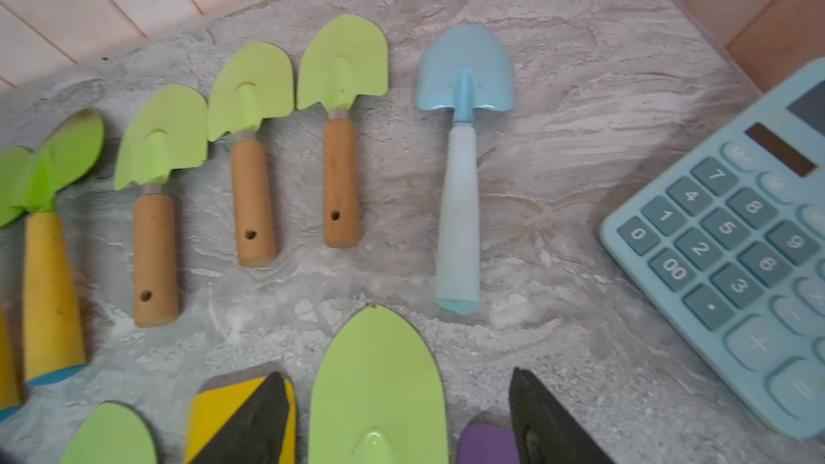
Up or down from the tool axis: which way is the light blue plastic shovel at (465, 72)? Up.
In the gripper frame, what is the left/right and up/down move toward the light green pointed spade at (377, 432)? 0.014 m left and 0.086 m down.
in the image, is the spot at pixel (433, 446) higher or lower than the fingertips Lower.
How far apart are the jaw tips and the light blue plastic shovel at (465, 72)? 0.190 m.
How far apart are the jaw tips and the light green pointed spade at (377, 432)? 0.095 m.
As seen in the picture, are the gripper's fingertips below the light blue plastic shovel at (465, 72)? Yes.
